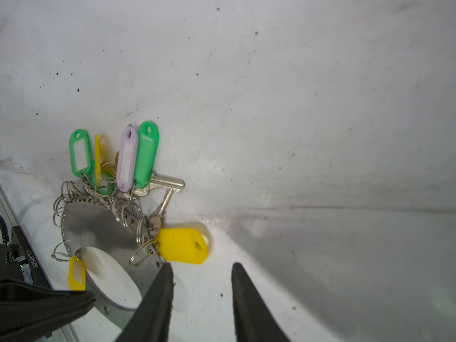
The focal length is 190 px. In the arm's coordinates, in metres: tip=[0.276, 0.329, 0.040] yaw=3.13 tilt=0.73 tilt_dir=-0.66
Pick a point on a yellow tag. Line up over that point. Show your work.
Yellow tag: at (182, 246)
Where the gripper would land: (225, 252)
Error right in the picture ≈ -0.029 m
Error up in the picture ≈ -0.002 m
Picture right, in the arm's axes = (cos(yaw), sin(yaw)) = (cos(3.13), sin(3.13)) = (-1.000, 0.012)
Picture up, in the arm's axes = (-sin(yaw), cos(yaw)) = (-0.012, -1.000)
Move = error right × picture right + error up × picture up = -0.029 × (-1.000, 0.012) + (-0.002) × (-0.012, -1.000) = (0.029, 0.002) m
Goal = tip + move = (0.276, 0.329) + (0.029, 0.002) = (0.305, 0.331) m
Distance to move = √(0.029² + 0.002²) = 0.029 m
Lined up to begin with (within 0.02 m)? 0.029 ≥ 0.02, so no
